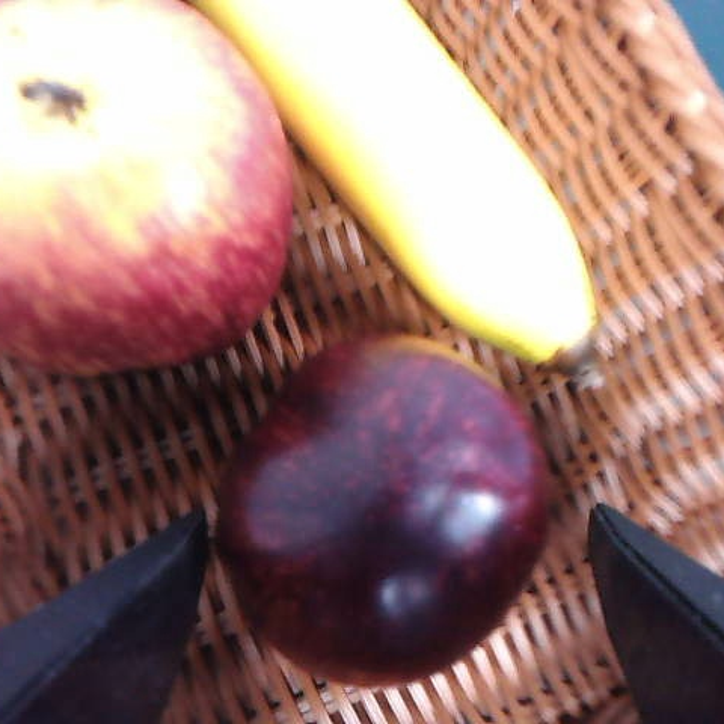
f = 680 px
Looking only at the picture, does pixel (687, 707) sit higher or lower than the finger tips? lower
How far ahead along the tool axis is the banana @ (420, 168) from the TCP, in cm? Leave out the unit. 4.3
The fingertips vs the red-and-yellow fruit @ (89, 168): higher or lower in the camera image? lower
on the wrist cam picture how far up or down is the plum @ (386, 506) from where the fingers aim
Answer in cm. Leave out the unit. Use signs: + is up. 1.6
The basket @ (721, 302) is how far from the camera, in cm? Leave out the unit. 13.9
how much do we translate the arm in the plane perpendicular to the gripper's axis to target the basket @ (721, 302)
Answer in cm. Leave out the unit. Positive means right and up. (6.4, 3.4)
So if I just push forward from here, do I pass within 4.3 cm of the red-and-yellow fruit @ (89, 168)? no
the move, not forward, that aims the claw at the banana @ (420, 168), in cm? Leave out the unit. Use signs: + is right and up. (0.3, 5.9)
